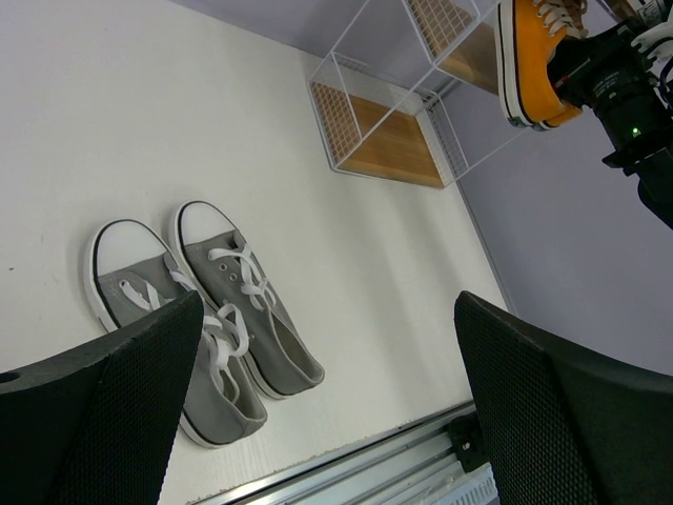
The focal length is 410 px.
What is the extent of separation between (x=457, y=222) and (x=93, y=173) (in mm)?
671

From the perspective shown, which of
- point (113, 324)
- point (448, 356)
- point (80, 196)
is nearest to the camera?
point (113, 324)

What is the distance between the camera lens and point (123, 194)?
1.531ft

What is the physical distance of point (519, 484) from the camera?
3.97 inches

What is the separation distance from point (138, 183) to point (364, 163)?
1.279ft

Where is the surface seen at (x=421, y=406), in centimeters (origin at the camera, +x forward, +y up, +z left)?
(59.2, -21.8, -12.0)

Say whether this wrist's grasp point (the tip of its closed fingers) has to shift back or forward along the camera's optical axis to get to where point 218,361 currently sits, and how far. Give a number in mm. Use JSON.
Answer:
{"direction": "forward", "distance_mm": 215}

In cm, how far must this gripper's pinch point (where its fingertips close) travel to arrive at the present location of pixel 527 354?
7.1

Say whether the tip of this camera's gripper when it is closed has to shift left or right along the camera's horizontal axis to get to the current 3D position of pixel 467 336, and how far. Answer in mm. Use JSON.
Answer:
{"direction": "right", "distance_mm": 47}

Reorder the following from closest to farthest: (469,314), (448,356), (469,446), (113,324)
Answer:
1. (469,314)
2. (113,324)
3. (469,446)
4. (448,356)

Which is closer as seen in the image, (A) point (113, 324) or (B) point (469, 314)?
(B) point (469, 314)

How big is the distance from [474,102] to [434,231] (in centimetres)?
41.2

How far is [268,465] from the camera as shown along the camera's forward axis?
432mm

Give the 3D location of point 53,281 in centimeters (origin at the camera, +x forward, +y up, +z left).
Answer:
(38.8, -2.5, 27.0)

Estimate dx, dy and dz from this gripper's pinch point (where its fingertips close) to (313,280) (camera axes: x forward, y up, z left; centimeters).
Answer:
(42.7, -1.7, 2.9)

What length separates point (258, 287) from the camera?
0.419 metres

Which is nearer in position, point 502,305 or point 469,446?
point 469,446

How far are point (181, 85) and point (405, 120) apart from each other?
490 mm

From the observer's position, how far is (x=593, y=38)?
0.486m

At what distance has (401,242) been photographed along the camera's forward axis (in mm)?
730

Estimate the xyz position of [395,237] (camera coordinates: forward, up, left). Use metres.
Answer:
(0.725, 0.031, -0.102)

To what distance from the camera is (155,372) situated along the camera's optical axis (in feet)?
0.358

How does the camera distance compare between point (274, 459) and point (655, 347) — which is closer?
point (274, 459)

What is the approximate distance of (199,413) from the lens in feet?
1.242

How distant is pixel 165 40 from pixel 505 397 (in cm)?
67.9

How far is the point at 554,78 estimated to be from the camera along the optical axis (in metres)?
0.515

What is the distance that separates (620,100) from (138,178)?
0.555m
